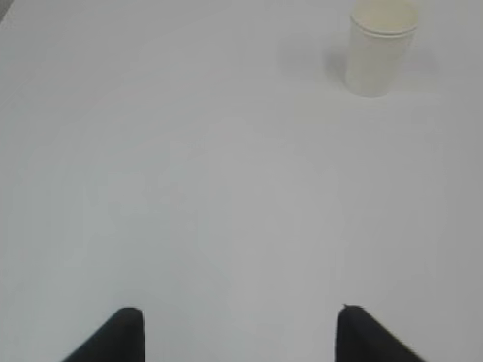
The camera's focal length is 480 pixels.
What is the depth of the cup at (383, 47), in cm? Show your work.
Real span ≈ 5.7 cm
Opposite edges: (349, 44), (405, 50)
Span in the image = √((405 - 349)² + (50 - 44)²) = 56 px
Depth = focal length × real span / span in the image = 480 × 5.7 / 56 = 48.9 cm
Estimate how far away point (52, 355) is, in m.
0.365
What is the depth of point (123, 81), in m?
0.572
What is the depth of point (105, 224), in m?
0.441
